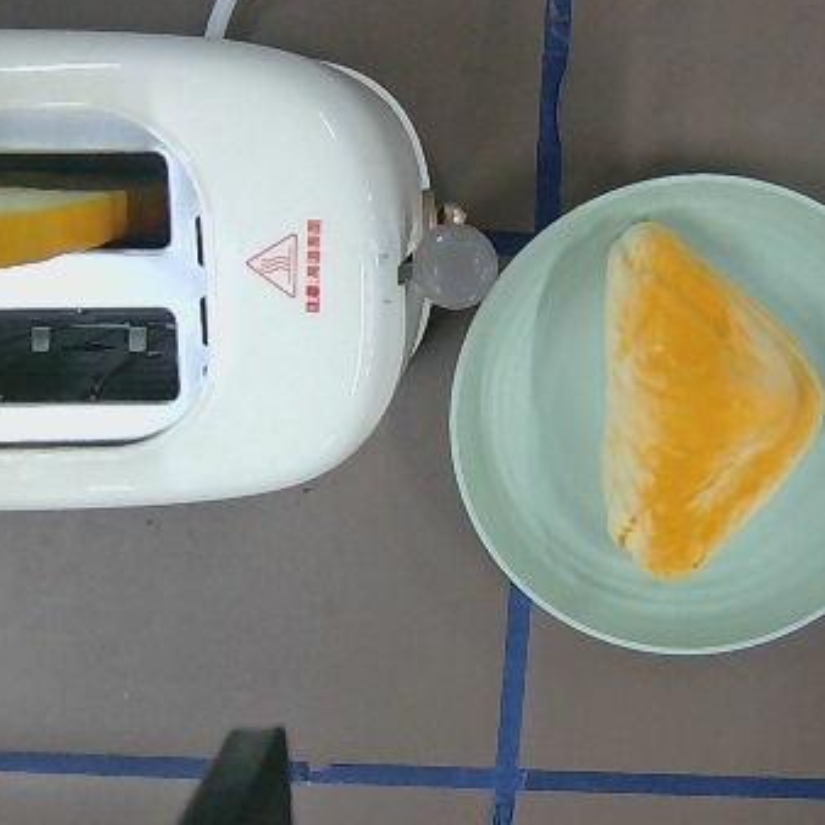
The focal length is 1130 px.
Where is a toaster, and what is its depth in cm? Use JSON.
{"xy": [218, 355], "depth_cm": 30.7}
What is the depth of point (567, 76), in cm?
45.4
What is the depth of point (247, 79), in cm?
29.9
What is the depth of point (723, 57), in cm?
45.6
